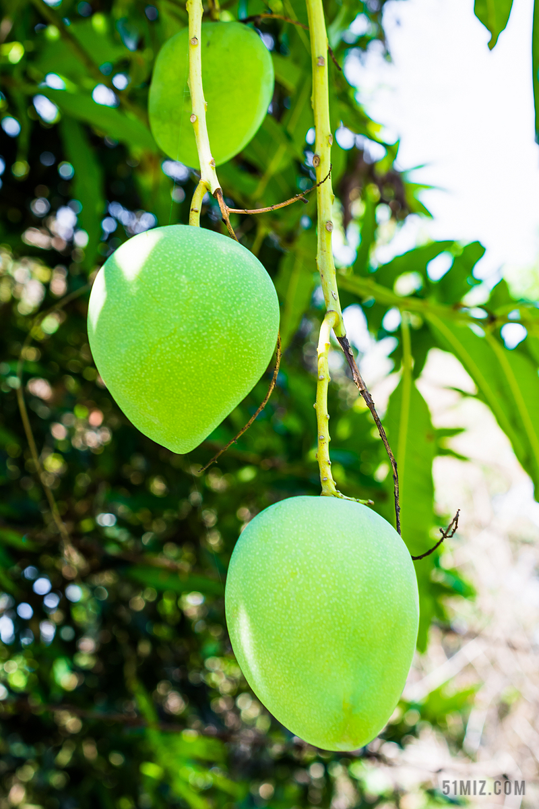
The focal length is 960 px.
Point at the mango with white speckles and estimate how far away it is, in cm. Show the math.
Pixel: (323, 617)
Opposite edges: (305, 496), (341, 748)
Apparent size = sqrt((341 - 305)^2 + (748 - 496)^2) = 255 px
Physical size: about 10.5 cm
Distance = focal length * physical size / apparent size = 960 * 10.5 / 255 = 39.5 cm
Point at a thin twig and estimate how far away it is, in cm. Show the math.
Pixel: (27, 419)
Opposite edges: (41, 312), (65, 545)
Apparent size = sqrt((65 - 41)^2 + (545 - 312)^2) = 234 px
Physical size: about 14.8 cm
Distance = focal length * physical size / apparent size = 960 * 14.8 / 234 = 60.7 cm
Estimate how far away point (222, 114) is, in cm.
53.1
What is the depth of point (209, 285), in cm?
39.6
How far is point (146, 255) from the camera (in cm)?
40.2
